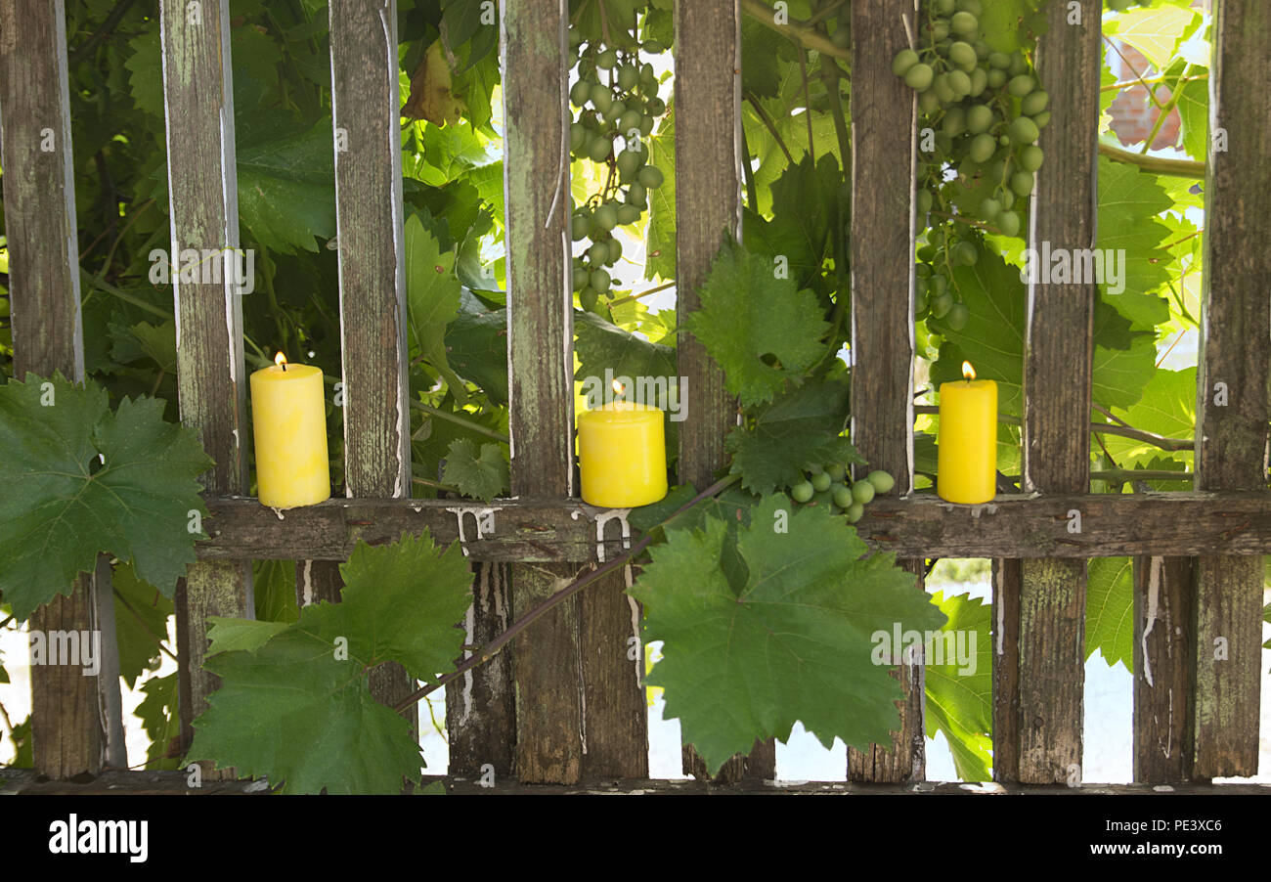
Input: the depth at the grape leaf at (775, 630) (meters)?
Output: 1.143
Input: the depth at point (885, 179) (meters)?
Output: 1.253
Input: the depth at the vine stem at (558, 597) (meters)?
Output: 1.232
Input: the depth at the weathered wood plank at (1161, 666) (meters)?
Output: 1.326
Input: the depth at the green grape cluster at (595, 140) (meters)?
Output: 1.285
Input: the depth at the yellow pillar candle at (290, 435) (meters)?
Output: 1.262
